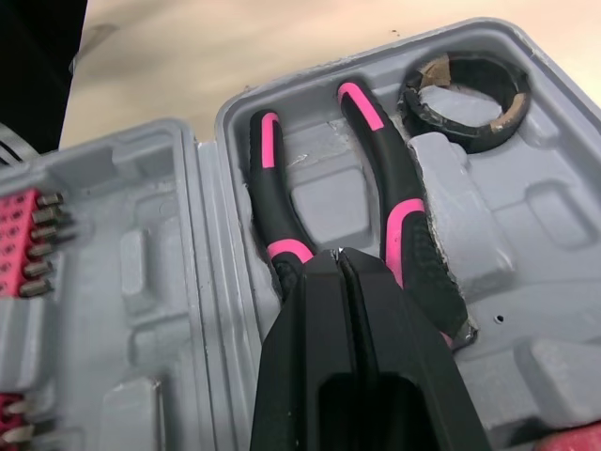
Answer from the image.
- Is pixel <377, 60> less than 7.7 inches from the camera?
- yes
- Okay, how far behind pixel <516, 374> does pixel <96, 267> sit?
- 1.6 inches
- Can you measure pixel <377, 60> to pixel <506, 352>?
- 4.5 inches
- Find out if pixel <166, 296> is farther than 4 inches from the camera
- yes
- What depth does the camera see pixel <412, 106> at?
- 5.5 inches
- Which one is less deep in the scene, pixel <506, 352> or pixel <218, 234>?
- pixel <506, 352>
